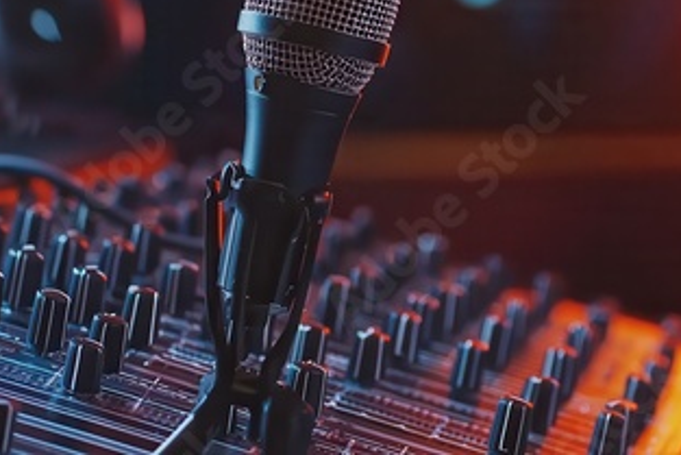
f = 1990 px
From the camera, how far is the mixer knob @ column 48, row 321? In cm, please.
63.4 cm
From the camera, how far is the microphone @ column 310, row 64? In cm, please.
55.6 cm
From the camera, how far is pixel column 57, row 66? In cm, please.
84.2 cm
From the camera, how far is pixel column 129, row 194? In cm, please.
89.0 cm
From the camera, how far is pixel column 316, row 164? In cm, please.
56.4 cm
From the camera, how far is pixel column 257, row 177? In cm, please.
56.0 cm
